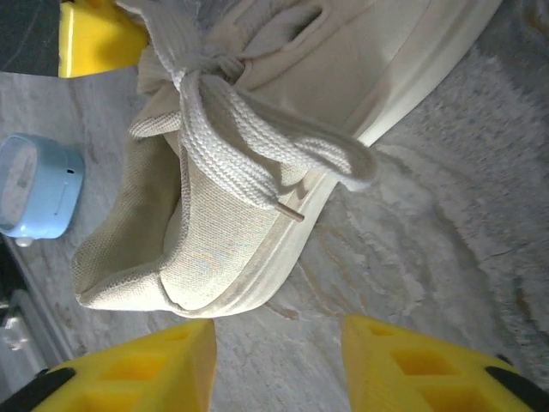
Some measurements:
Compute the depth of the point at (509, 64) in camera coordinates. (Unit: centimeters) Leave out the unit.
13.4
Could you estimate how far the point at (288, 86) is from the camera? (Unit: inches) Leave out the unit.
4.8
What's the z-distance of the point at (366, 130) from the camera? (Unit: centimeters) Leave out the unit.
14.0
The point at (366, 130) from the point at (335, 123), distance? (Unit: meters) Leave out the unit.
0.021
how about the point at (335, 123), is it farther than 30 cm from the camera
Nope.
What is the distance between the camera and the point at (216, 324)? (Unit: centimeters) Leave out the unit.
21.7
